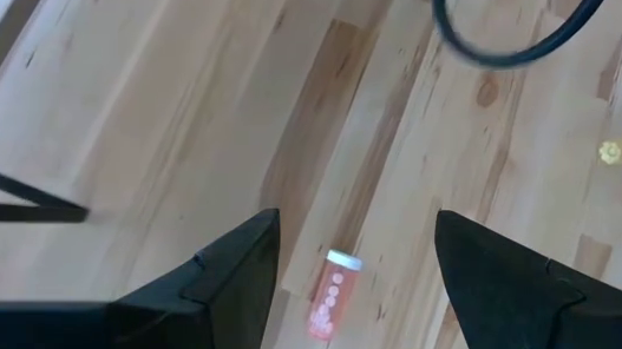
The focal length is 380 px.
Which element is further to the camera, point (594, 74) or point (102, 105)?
point (594, 74)

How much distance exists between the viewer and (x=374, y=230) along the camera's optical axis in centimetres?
31.3

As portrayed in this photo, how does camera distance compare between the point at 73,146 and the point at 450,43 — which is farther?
the point at 450,43

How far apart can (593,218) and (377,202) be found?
0.19m

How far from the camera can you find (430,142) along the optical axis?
0.33m

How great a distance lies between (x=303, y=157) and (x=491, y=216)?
0.549ft

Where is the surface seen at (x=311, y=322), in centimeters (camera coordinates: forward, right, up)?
(29.6, 0.0, -11.3)

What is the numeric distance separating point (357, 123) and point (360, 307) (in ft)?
0.49

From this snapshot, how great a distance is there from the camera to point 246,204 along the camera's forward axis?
0.31m

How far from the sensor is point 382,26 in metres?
0.34

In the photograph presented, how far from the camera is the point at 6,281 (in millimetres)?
297

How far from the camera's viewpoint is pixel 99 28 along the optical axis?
322 millimetres

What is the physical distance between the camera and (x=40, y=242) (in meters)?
0.30

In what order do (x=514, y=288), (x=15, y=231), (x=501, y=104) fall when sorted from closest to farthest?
(x=514, y=288), (x=15, y=231), (x=501, y=104)

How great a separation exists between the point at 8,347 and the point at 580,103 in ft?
1.36

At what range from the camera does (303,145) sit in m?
0.32

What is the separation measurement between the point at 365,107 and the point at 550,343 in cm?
27.8

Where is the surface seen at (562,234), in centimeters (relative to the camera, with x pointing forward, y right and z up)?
(32.0, 21.8, -5.2)

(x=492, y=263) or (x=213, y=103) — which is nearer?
(x=492, y=263)

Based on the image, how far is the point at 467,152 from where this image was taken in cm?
32.5

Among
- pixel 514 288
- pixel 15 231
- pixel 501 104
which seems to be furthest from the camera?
pixel 501 104

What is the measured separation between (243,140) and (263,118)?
25 millimetres

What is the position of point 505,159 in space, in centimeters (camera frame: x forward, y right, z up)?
(32.6, 17.1, 1.3)
